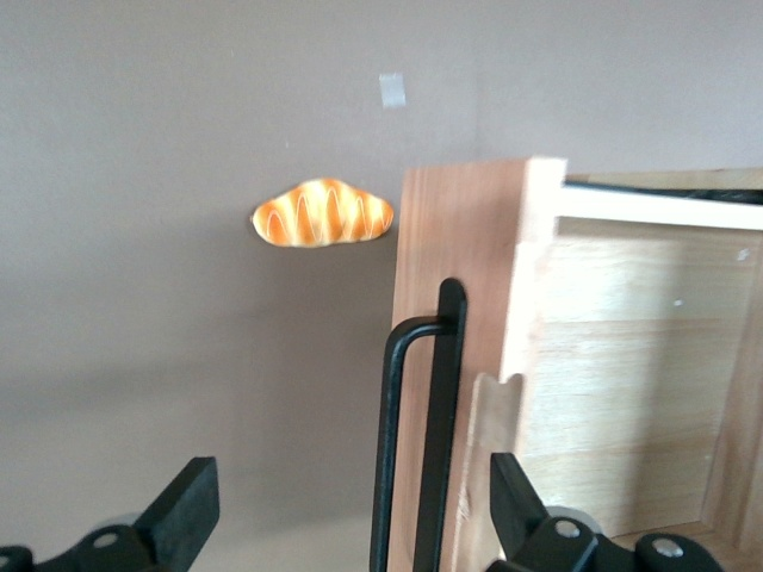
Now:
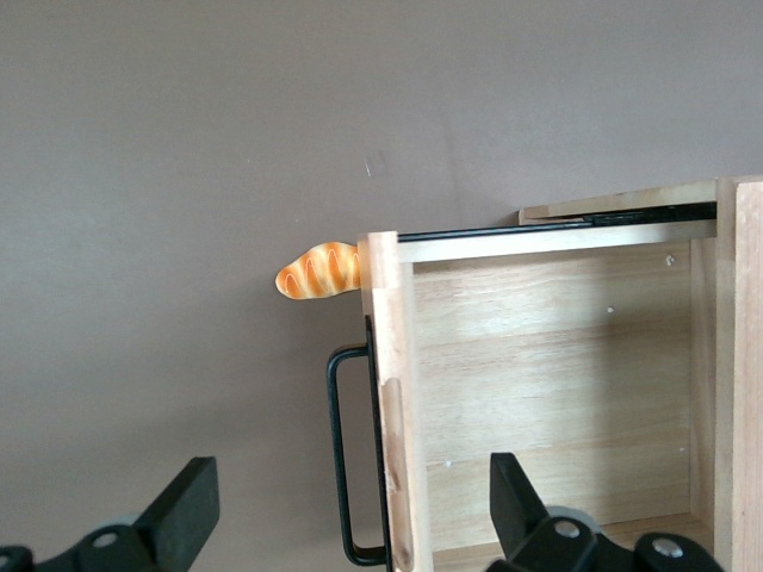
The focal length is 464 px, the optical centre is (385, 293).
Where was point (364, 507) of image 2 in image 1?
[322, 496]
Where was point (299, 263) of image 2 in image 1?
[289, 200]
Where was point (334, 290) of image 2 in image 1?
[327, 239]
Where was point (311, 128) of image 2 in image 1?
[321, 26]
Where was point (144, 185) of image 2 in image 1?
[75, 54]
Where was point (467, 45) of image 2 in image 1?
out of view
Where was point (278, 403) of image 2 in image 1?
[234, 371]
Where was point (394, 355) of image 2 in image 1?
[526, 342]
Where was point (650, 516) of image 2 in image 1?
[664, 525]
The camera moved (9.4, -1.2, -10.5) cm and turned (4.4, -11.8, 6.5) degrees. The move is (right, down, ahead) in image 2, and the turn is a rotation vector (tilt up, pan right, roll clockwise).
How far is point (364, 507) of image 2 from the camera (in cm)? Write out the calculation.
In image 1: (322, 496)
Lens distortion: small
Without the rotation = (322, 496) rotated by (-4.4, 11.8, -6.5) degrees = (444, 540)
Shift in x = 444 - 364 = 80 px
Pixels from centre = 444 - 385 = 59 px
Depth = (focal length * move right - pixels from centre * move ahead) / shift = (464 * 9.4 - 59 * (-10.5)) / 80 = (4361.6 - (-619.5)) / 80 = 4981.1 / 80 = 62.3 cm
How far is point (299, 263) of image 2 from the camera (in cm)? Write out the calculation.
In image 1: (289, 200)
Lens distortion: small
Without the rotation = (289, 200) rotated by (-4.4, 11.8, -6.5) degrees = (379, 244)
Shift in x = 379 - 299 = 80 px
Pixels from centre = 379 - 385 = -6 px
Depth = (focal length * move right - pixels from centre * move ahead) / shift = (464 * 9.4 - (-6) * (-10.5)) / 80 = (4361.6 - 63) / 80 = 4298.6 / 80 = 53.7 cm
